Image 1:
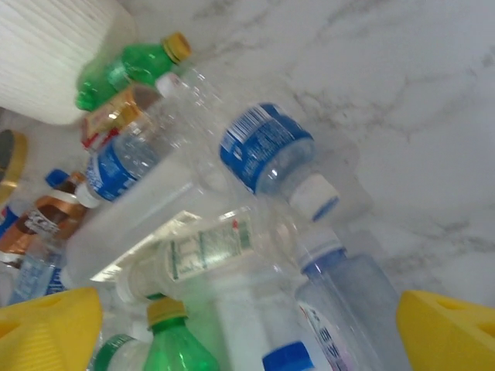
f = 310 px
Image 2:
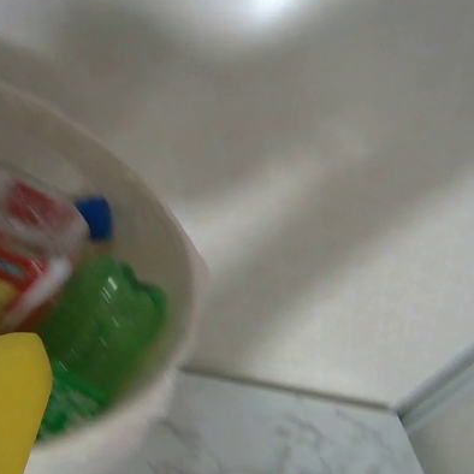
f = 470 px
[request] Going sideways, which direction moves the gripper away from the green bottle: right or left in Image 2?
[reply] Right.
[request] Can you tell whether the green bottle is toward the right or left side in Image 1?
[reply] Left.
